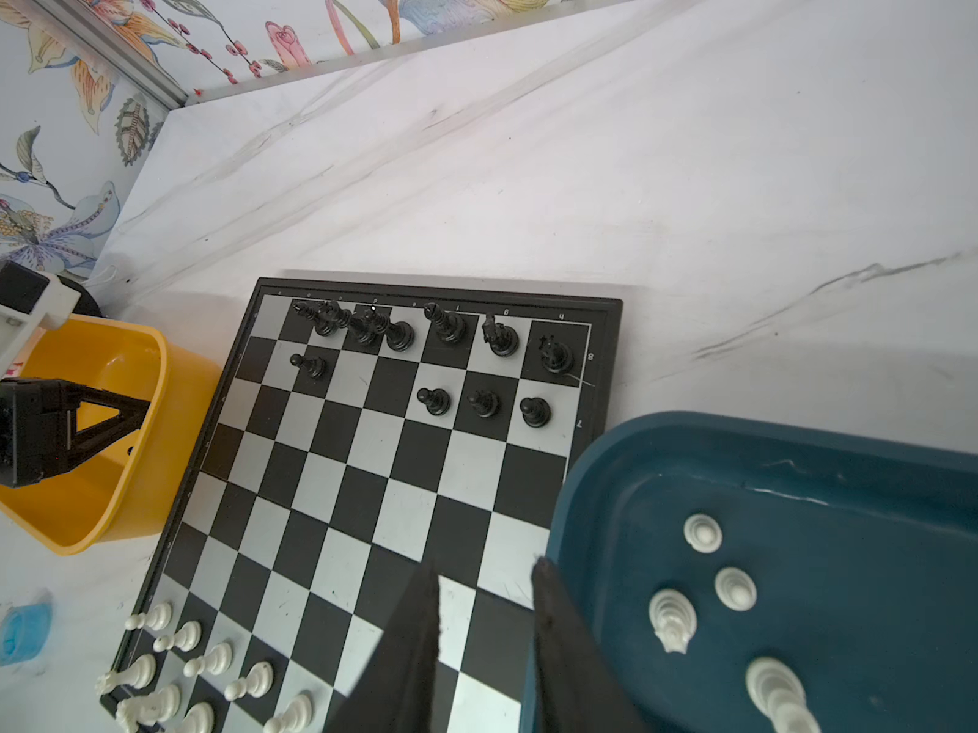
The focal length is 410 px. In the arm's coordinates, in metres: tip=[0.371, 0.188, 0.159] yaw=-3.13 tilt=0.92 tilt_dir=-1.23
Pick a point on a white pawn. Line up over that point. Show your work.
White pawn: at (253, 685)
Spot straight below the gripper: (566, 554)
Gap right in the picture ≈ -0.193 m
Gap up in the picture ≈ -0.069 m
Picture right, in the arm's axes = (cos(yaw), sin(yaw)) = (cos(-3.13), sin(-3.13)) = (-1.000, -0.012)
Picture up, in the arm's axes = (-sin(yaw), cos(yaw)) = (0.012, -1.000)
Move = gap right × picture right + gap up × picture up = -0.193 × (-1.000, -0.012) + (-0.069) × (0.012, -1.000) = (0.192, 0.071) m
New position = tip + move = (0.371, 0.188) + (0.192, 0.071) = (0.563, 0.259) m
Length of the move = √(0.192² + 0.071²) = 0.205 m
Already lined up (within 0.02 m)? 0.205 ≥ 0.02, so no
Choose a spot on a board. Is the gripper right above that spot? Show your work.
Board: at (334, 484)
Spot straight below the gripper: (566, 554)
Gap right in the picture ≈ -0.156 m
Gap up in the picture ≈ 0.036 m
Picture right, in the arm's axes = (cos(yaw), sin(yaw)) = (cos(-3.13), sin(-3.13)) = (-1.000, -0.012)
Picture up, in the arm's axes = (-sin(yaw), cos(yaw)) = (0.012, -1.000)
Move = gap right × picture right + gap up × picture up = -0.156 × (-1.000, -0.012) + 0.036 × (0.012, -1.000) = (0.156, -0.034) m
New position = tip + move = (0.371, 0.188) + (0.156, -0.034) = (0.527, 0.154) m
Length of the move = √(0.156² + (-0.034)²) = 0.160 m
Lined up (within 0.02 m)? 0.160 ≥ 0.02, so no
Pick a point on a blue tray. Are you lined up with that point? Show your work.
Blue tray: at (909, 553)
Spot straight below the gripper: (566, 554)
Gap right in the picture ≈ 0.133 m
Gap up in the picture ≈ 0.000 m
Picture right, in the arm's axes = (cos(yaw), sin(yaw)) = (cos(-3.13), sin(-3.13)) = (-1.000, -0.012)
Picture up, in the arm's axes = (-sin(yaw), cos(yaw)) = (0.012, -1.000)
Move = gap right × picture right + gap up × picture up = 0.133 × (-1.000, -0.012) + 0.000 × (0.012, -1.000) = (-0.133, -0.002) m
New position = tip + move = (0.371, 0.188) + (-0.133, -0.002) = (0.238, 0.186) m
Length of the move = √((-0.133)² + (-0.002)²) = 0.133 m
Lined up (within 0.02 m)? 0.133 ≥ 0.02, so no
